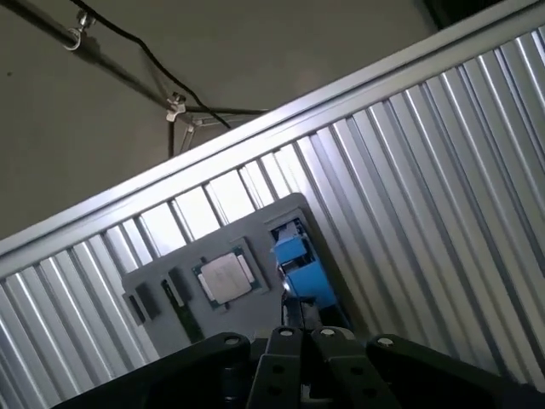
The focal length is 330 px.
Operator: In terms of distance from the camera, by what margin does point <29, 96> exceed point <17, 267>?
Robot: 31.6 inches
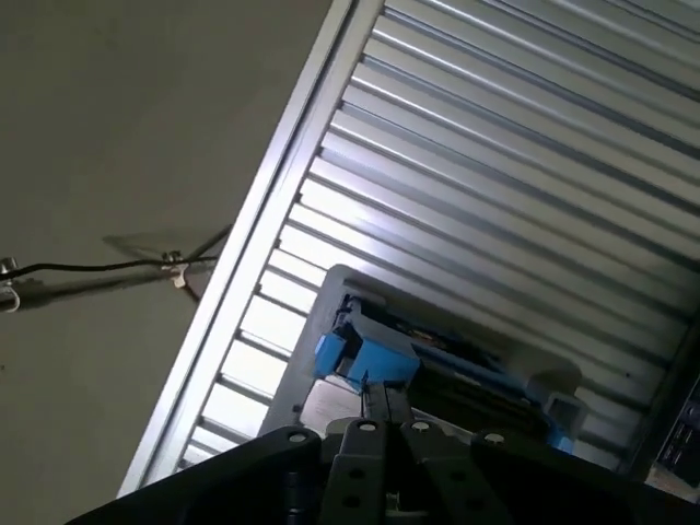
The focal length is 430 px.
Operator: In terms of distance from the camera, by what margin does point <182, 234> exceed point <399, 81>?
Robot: 31.5 inches
